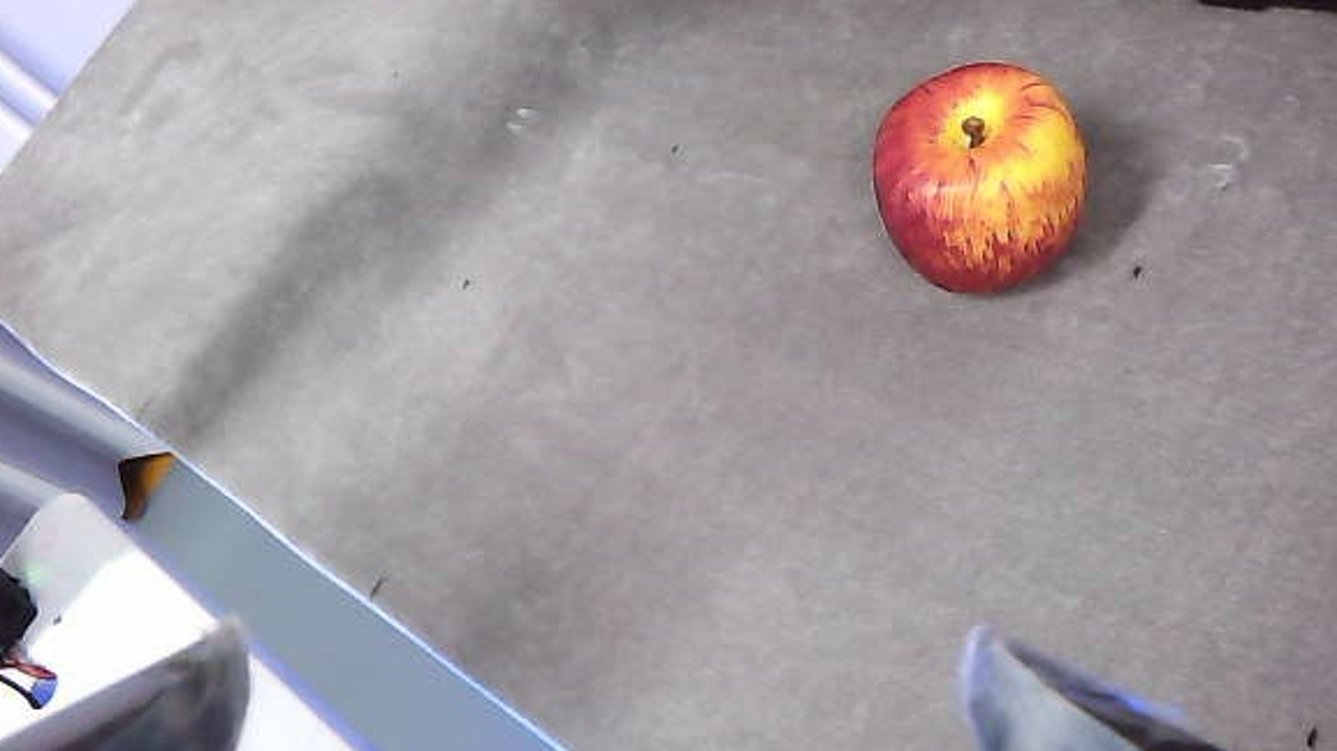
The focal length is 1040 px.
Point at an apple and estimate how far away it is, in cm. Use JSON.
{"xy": [978, 151], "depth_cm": 35.0}
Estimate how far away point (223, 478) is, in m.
0.54
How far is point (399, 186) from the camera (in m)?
0.58
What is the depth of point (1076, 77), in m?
0.42
